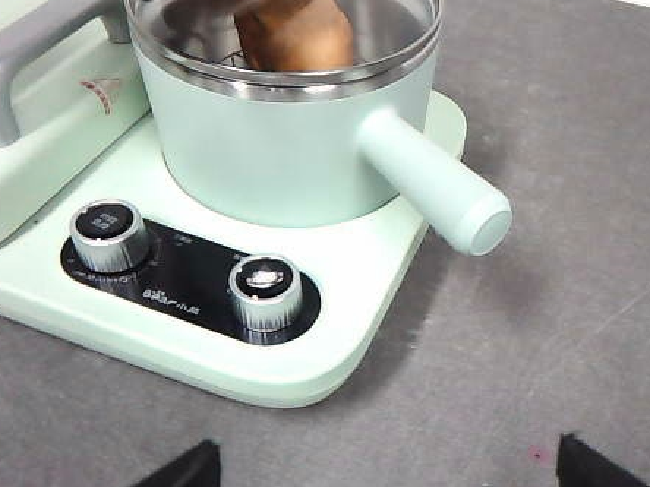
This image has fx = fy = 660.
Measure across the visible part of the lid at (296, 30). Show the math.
Real size ≈ 14.6 cm
Endpoints: (148, 58), (440, 4)
Size in the image = √((440 − 148)² + (58 − 4)²) = 297 px
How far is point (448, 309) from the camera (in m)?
0.399
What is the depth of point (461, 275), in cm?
41.7
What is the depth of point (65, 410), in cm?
33.8
